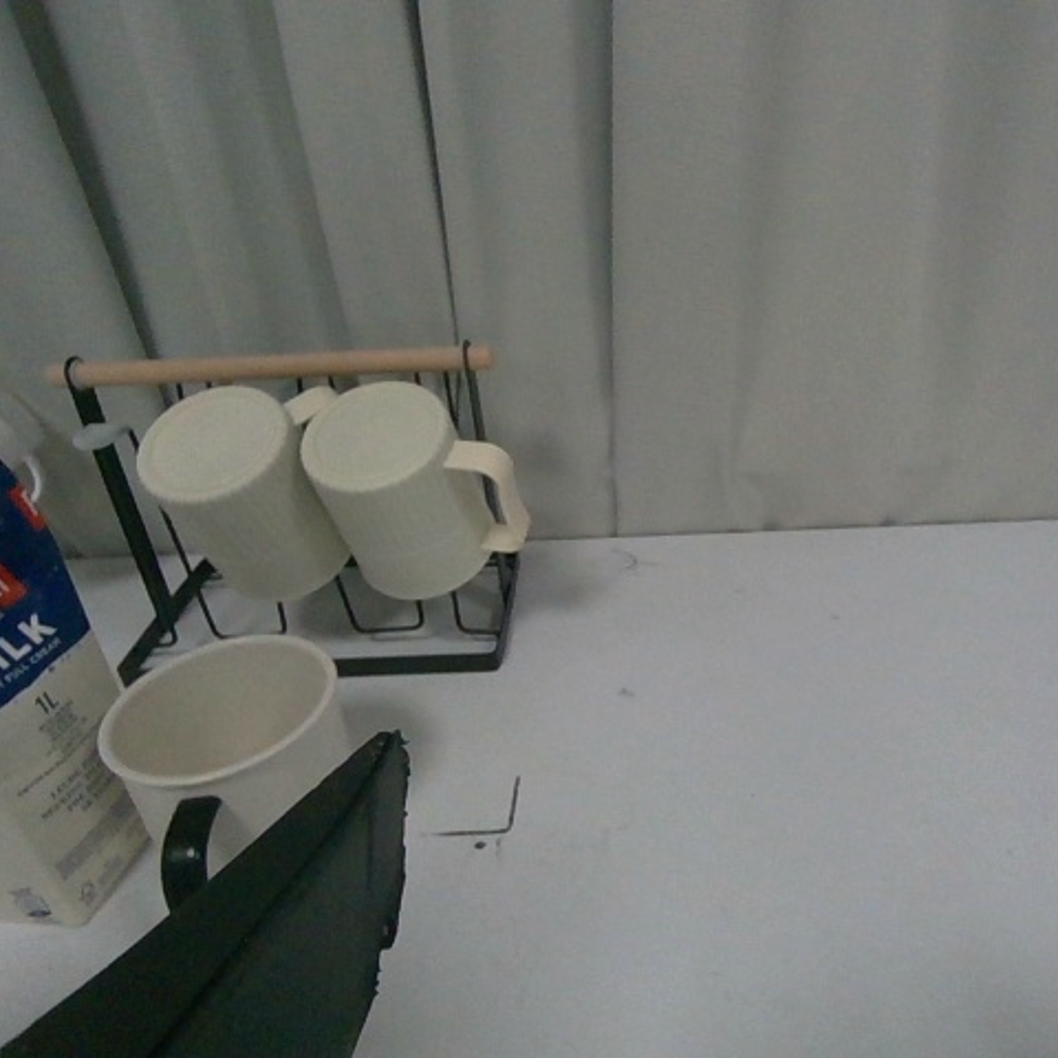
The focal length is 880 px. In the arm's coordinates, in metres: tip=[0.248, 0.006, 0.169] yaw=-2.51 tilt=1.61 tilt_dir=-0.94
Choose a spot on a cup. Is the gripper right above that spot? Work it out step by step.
Cup: at (395, 474)
Where the gripper would land: below the picture
Gap right in the picture ≈ -0.138 m
Gap up in the picture ≈ 0.311 m
Picture right, in the arm's axes = (cos(yaw), sin(yaw)) = (cos(-2.51), sin(-2.51)) = (-0.807, -0.590)
Picture up, in the arm's axes = (-sin(yaw), cos(yaw)) = (0.590, -0.807)
Move = gap right × picture right + gap up × picture up = -0.138 × (-0.807, -0.590) + 0.311 × (0.590, -0.807) = (0.295, -0.170) m
Target = tip + move = (0.248, 0.006) + (0.295, -0.170) = (0.543, -0.164) m
Length of the move = √(0.295² + (-0.170)²) = 0.340 m
Lined up (within 0.02 m)? 0.340 ≥ 0.02, so no
